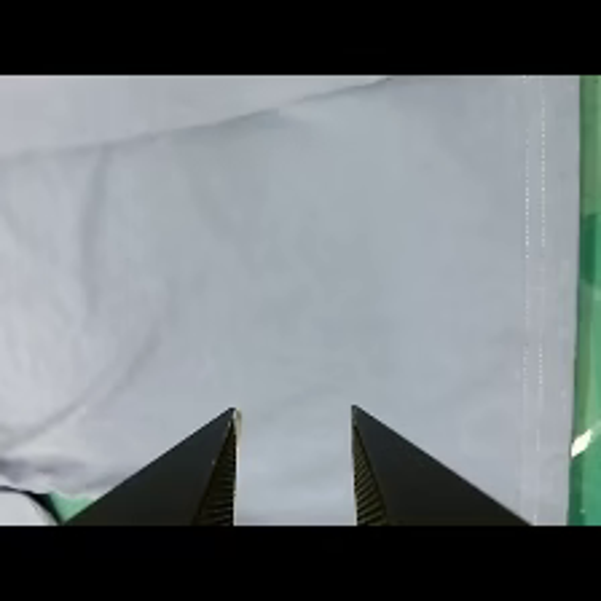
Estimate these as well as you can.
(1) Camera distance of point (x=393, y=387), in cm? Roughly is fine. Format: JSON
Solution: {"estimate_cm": 30}
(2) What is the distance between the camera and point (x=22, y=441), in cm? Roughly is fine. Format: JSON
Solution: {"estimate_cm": 46}
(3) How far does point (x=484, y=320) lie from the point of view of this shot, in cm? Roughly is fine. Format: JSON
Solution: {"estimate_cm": 27}
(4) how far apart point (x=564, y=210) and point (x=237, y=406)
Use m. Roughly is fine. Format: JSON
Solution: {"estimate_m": 0.19}
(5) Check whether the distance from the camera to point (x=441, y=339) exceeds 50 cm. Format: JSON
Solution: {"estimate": false}
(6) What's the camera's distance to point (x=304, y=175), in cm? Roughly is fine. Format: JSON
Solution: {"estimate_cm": 29}
